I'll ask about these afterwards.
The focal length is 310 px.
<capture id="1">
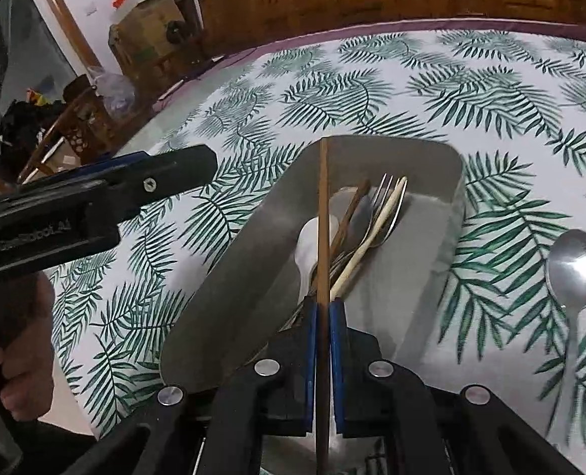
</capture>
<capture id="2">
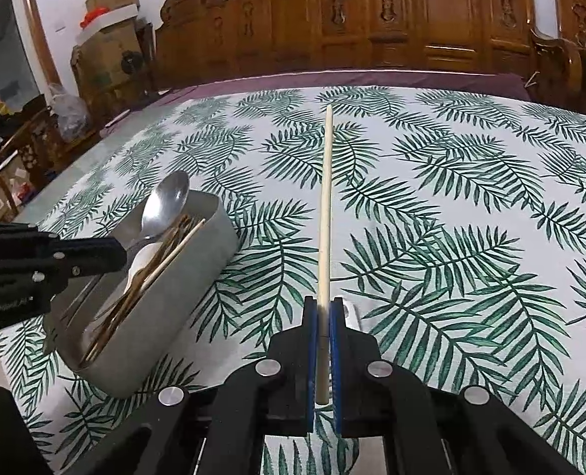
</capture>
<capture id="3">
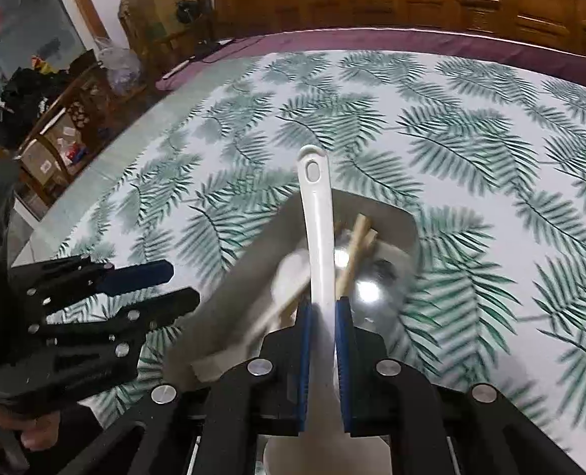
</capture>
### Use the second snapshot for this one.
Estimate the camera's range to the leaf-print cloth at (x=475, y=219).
26.3 cm

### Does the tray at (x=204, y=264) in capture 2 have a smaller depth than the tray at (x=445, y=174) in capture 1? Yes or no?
no

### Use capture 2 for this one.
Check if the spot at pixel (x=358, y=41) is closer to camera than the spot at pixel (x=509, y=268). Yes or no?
no

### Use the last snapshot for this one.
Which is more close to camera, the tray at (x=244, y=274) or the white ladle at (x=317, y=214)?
the white ladle

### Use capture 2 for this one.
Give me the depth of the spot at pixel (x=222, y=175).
43.6 cm

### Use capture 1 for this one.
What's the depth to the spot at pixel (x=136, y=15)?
133.4 cm

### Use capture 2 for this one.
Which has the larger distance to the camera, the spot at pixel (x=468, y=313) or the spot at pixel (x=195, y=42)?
the spot at pixel (x=195, y=42)

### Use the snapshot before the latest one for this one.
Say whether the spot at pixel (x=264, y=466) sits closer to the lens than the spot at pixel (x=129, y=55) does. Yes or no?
yes

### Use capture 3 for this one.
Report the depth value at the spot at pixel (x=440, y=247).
25.6 cm

